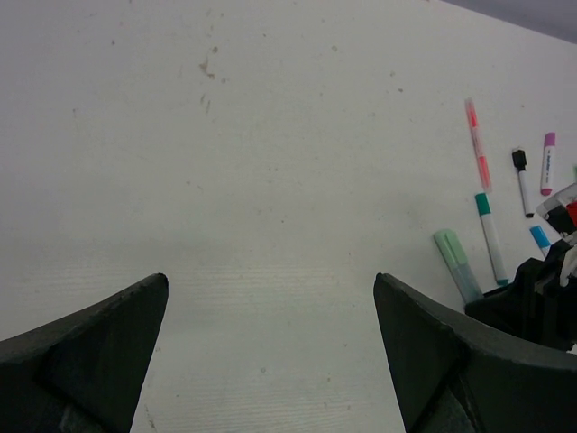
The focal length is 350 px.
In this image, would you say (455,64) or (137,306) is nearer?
(137,306)

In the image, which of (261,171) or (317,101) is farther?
(317,101)

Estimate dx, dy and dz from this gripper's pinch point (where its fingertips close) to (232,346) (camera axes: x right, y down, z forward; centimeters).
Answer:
(-4.7, 8.9, 16.5)

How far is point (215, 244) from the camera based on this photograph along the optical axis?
0.335 metres

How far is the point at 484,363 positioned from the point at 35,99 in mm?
397

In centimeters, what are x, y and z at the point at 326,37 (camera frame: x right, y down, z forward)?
(4.4, -24.4, 46.9)

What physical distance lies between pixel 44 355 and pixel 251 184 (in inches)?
11.96

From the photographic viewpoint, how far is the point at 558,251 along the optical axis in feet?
1.029

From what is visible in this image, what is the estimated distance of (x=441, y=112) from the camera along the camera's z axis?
19.78 inches

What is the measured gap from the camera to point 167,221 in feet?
1.070

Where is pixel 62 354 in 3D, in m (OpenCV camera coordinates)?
(-0.050, 0.030, 0.076)

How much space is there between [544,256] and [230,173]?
1.453ft

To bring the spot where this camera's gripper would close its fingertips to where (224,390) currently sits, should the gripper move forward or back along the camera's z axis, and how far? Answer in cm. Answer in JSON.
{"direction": "forward", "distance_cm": 15.2}

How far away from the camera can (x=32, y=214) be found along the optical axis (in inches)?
11.45

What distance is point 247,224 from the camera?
1.156 feet

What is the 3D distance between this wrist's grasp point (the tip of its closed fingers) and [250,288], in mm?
193

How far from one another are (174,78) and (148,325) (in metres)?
0.320

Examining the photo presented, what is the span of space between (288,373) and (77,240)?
0.716ft

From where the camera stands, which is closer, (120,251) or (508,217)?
(120,251)

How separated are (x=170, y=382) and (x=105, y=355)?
0.733ft

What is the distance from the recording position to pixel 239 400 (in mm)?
302

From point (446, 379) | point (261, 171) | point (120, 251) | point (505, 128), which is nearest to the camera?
point (446, 379)

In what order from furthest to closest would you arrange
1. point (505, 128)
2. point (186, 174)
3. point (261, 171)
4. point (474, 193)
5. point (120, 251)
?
point (505, 128)
point (474, 193)
point (261, 171)
point (186, 174)
point (120, 251)

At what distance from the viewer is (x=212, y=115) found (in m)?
0.376

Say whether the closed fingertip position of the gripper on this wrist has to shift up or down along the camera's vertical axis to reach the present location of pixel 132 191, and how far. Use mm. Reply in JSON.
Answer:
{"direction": "up", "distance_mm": 50}

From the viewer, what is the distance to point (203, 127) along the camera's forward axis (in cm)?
36.8

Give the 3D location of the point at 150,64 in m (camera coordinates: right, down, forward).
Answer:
(-0.152, -0.164, 0.369)
